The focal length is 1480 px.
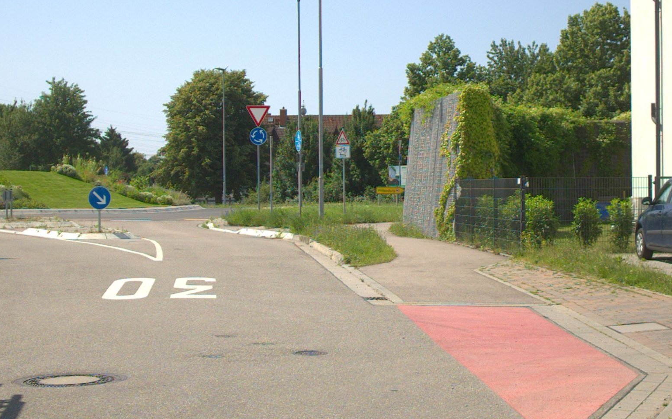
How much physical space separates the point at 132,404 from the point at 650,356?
5.43m

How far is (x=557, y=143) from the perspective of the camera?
5104cm

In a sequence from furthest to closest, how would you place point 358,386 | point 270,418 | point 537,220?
point 537,220 > point 358,386 > point 270,418

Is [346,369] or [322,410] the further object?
[346,369]

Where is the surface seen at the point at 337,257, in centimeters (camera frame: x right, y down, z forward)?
(3, 92, 2872)

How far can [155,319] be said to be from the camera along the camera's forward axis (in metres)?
16.0

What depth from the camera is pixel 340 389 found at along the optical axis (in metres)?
10.8

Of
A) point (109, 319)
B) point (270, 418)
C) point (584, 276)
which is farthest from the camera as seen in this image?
point (584, 276)

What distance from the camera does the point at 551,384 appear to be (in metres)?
11.3

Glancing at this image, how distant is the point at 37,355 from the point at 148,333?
1854 mm

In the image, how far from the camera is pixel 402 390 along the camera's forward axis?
10809mm

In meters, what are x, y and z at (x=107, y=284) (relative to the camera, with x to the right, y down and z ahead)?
(-3.27, 1.07, 21.16)

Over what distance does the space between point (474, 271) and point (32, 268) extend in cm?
769

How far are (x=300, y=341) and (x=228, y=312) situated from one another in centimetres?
292

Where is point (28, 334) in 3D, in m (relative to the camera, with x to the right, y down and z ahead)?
(-3.09, 1.25, 14.90)

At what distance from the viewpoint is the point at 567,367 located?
12.3 m

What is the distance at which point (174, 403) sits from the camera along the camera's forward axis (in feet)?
32.4

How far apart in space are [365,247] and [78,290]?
8.73m

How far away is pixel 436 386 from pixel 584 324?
5719mm

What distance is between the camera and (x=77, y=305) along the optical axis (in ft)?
59.6

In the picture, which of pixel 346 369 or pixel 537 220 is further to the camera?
pixel 537 220

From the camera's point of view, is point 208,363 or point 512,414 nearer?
point 512,414

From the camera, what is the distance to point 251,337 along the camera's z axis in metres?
14.4
